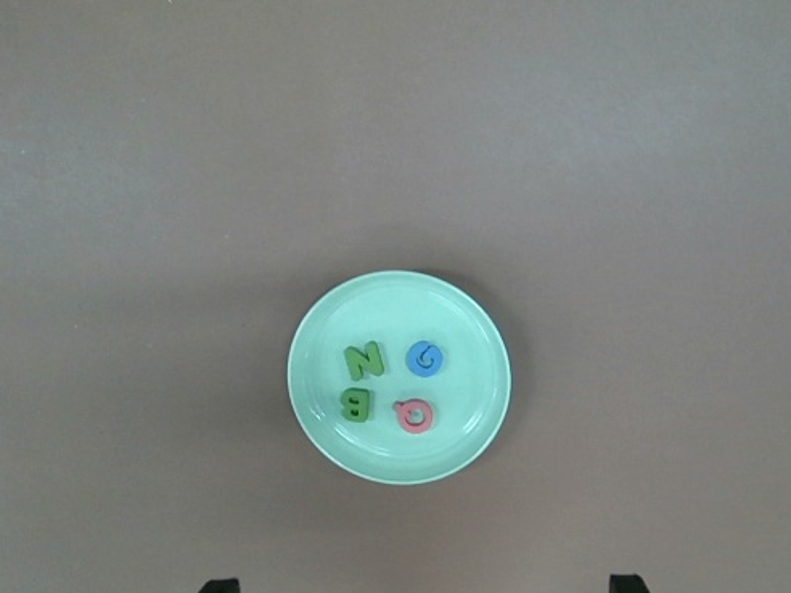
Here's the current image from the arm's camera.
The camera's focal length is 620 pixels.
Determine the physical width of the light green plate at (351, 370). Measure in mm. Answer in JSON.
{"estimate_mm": 198}
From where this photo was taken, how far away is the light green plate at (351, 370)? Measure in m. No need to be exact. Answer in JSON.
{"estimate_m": 0.57}
